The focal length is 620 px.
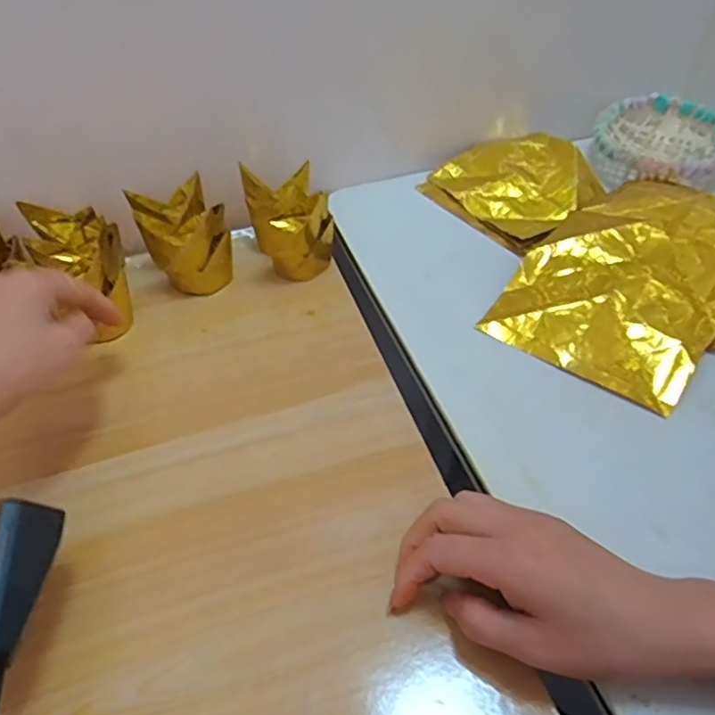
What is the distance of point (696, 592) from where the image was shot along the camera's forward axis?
0.910 feet

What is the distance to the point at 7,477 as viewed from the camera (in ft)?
1.206

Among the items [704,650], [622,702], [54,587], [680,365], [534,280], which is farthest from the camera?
[534,280]

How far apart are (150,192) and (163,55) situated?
115 mm

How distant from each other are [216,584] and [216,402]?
0.126m

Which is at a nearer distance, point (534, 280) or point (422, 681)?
point (422, 681)

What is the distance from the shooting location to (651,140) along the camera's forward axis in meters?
0.614

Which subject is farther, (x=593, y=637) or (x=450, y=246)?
(x=450, y=246)

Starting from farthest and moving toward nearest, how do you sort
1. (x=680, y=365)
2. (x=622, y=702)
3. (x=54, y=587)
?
(x=680, y=365) → (x=54, y=587) → (x=622, y=702)

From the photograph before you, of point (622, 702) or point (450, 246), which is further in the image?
point (450, 246)

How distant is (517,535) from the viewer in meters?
0.281

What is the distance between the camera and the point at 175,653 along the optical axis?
30.4 centimetres

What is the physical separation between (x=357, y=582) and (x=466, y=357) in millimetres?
174

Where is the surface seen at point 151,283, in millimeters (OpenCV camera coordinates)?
(-166, -60, 493)

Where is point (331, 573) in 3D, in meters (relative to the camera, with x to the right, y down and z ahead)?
(-0.014, 0.117, 0.330)

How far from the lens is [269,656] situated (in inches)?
11.94

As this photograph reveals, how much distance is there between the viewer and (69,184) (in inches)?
20.37

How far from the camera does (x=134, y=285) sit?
491 millimetres

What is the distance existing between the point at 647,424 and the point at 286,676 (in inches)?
10.18

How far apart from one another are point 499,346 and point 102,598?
0.294m

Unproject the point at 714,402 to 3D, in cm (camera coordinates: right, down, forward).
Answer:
(22.8, 2.9, 39.6)

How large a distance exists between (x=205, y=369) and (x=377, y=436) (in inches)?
5.24

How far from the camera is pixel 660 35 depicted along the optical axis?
497mm
